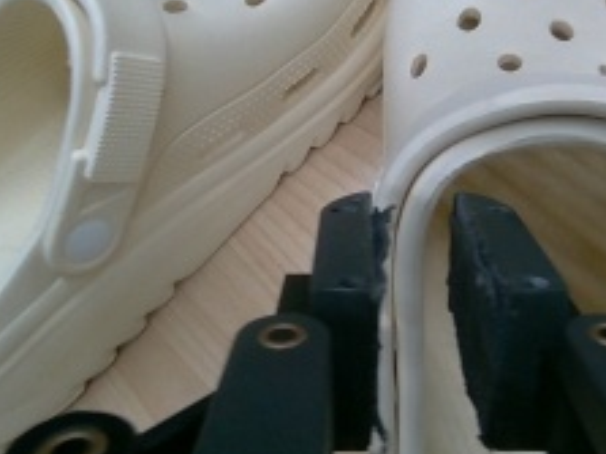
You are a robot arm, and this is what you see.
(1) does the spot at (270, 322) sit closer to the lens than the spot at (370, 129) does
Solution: Yes
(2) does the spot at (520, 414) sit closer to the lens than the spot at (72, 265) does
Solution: Yes
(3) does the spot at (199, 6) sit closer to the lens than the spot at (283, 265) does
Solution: Yes
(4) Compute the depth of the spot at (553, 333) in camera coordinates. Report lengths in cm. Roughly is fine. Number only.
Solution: 7
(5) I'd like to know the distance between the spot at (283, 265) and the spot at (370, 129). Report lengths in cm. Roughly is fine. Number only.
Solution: 7
